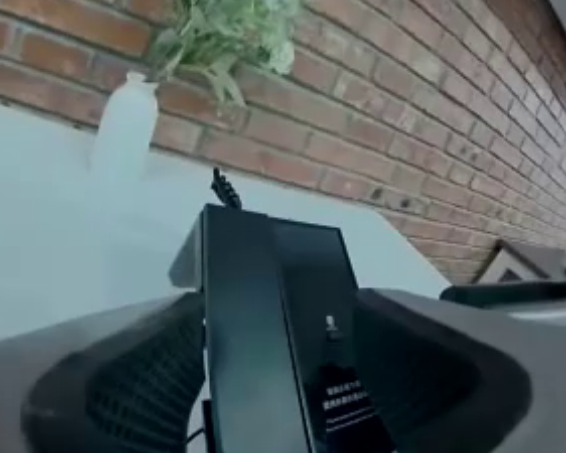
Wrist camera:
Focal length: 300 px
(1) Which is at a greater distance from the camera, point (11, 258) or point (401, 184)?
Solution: Point (401, 184)
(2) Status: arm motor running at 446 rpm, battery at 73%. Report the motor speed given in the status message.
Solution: 446 rpm
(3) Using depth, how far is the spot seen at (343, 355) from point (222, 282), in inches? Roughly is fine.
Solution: Around 4 inches
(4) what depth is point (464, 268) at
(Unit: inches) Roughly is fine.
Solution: Around 43 inches
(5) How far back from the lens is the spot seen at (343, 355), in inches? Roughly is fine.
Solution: Around 8 inches
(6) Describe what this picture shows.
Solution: A dark, boxy object with small white printing sits between black gripper jaws, with a white surface, a white vase of greenery and a wall behind it.
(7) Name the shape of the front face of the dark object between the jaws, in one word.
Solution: Rectangular
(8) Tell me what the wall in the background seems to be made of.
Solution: Brick
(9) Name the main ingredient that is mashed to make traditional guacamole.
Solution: Avocado
